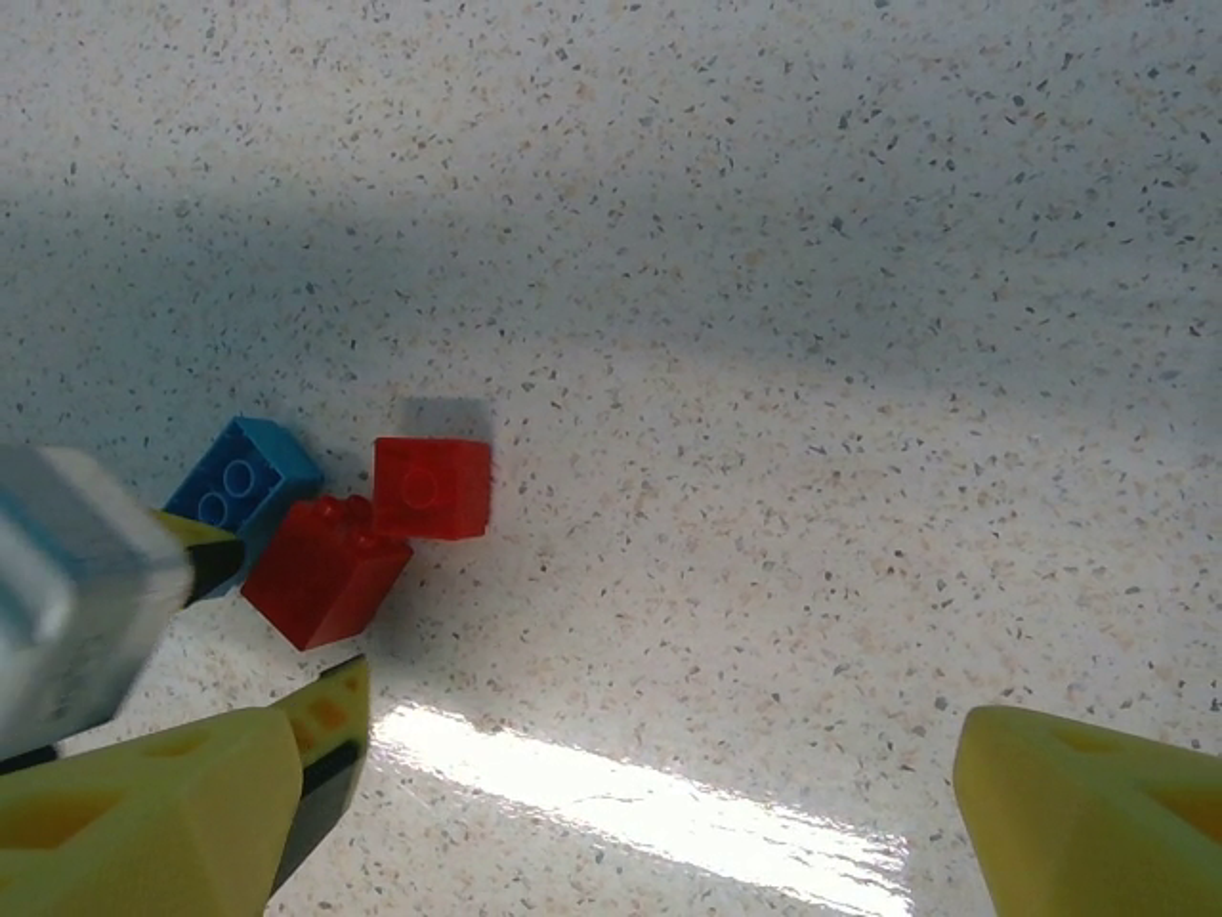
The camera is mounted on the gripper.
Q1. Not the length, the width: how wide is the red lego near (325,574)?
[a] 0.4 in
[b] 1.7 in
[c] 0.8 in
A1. [b] 1.7 in

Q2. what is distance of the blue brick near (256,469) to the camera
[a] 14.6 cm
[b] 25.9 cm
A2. [b] 25.9 cm

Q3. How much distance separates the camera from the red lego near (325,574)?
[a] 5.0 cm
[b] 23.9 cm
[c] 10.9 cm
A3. [b] 23.9 cm

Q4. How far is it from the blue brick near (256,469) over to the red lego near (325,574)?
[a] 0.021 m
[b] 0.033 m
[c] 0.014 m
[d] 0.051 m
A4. [d] 0.051 m

